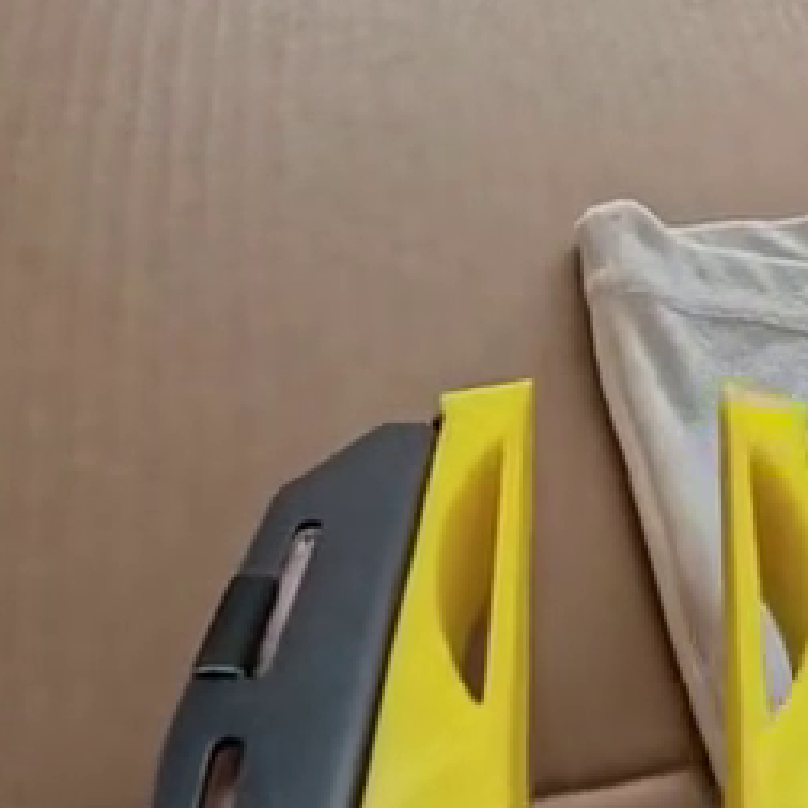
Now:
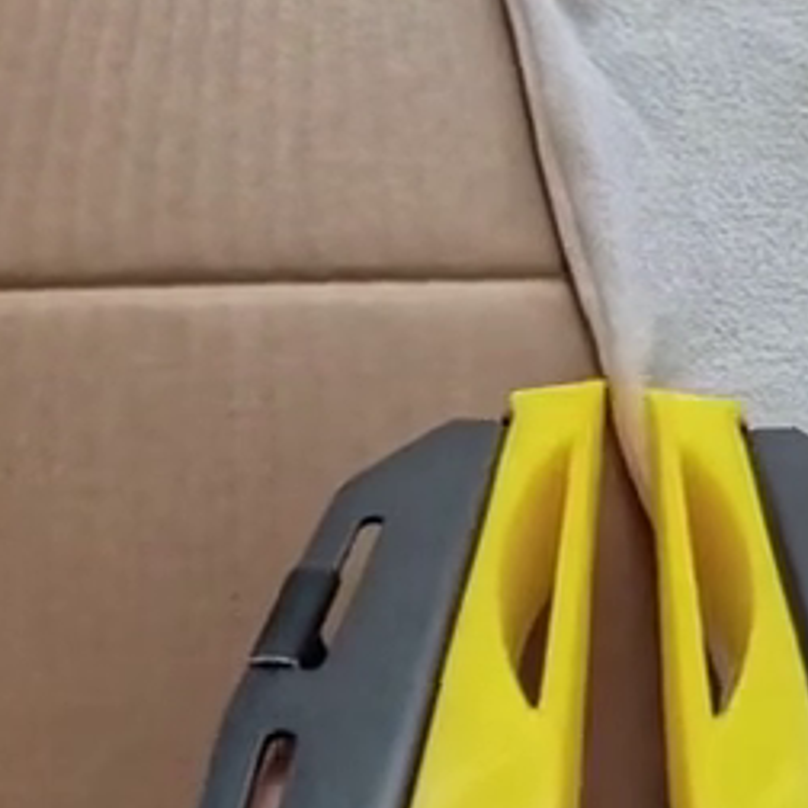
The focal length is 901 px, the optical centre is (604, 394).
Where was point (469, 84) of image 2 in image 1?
[570, 525]
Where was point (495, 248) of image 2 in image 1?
[618, 741]
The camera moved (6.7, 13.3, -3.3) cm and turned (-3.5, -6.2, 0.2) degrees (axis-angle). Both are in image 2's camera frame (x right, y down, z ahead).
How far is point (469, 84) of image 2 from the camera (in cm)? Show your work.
In image 1: (570, 525)
Lens distortion: too large to triangulate
Estimated depth: about 30.7 cm
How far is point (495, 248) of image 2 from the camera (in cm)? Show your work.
In image 1: (618, 741)
Lens distortion: too large to triangulate
Estimated depth: about 28.8 cm
